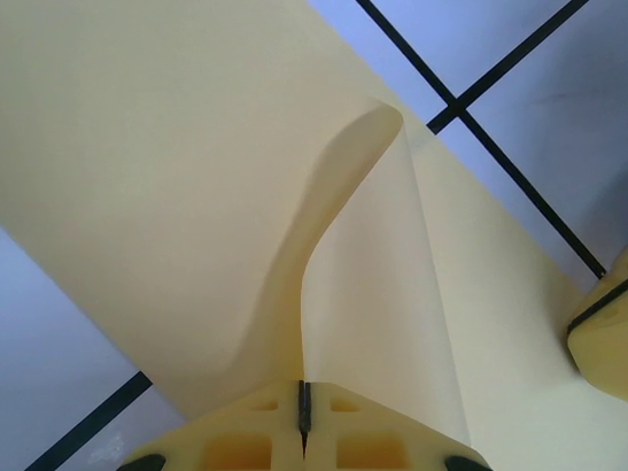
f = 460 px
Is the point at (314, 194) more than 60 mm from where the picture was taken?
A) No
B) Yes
B)
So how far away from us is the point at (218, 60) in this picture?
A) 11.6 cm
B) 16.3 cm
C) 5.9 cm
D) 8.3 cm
A)
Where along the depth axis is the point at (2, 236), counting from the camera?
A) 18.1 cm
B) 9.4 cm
B)
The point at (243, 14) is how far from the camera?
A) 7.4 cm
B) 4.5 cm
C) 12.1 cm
C)
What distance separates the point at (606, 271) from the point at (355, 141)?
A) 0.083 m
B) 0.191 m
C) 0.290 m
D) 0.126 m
A)
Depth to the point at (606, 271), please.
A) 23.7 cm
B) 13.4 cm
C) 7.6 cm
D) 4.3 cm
B)
